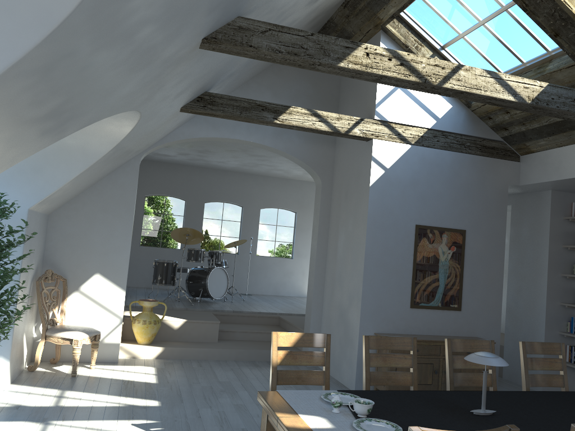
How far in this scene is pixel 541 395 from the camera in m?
3.53

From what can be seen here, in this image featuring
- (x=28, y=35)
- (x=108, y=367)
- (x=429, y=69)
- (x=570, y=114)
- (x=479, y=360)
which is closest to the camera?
(x=28, y=35)

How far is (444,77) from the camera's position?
13.8ft

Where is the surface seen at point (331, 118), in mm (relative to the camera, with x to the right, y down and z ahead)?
(535, -1183, 6046)

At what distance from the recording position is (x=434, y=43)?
6.31 meters

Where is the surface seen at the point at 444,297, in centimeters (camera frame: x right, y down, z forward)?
(200, 104, 635)

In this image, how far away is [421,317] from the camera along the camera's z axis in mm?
6247

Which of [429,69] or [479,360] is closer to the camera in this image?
[479,360]

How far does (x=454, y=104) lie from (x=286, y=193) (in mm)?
6478

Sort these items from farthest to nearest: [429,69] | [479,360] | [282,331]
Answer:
1. [282,331]
2. [429,69]
3. [479,360]

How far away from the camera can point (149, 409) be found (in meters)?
4.74

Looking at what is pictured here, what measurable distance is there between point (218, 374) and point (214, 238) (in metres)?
6.06

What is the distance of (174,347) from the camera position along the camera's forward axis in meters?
6.91

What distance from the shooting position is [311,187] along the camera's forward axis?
12.7 m

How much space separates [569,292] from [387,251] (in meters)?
2.85

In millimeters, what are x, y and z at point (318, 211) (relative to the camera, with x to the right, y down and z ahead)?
(458, -54, 7325)

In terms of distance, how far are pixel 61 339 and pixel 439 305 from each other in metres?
4.56

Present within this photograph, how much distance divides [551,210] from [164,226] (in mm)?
8180

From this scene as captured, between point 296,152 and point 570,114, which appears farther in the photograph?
point 296,152

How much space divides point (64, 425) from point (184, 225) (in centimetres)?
779

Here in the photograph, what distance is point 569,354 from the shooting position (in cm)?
679

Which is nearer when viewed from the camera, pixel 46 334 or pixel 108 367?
pixel 46 334

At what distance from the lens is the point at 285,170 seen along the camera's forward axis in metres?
11.3
